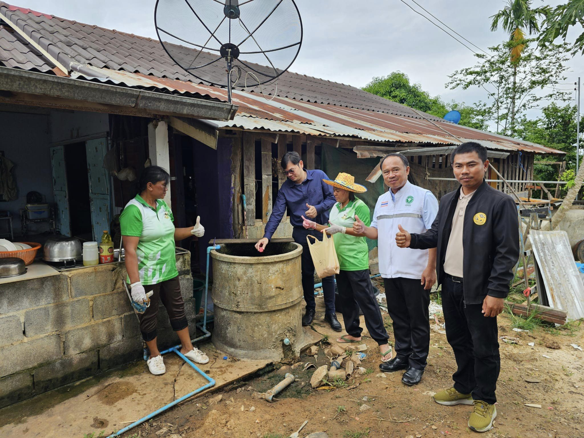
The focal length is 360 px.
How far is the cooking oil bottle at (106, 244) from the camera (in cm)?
359.2
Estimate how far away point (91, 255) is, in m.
3.473
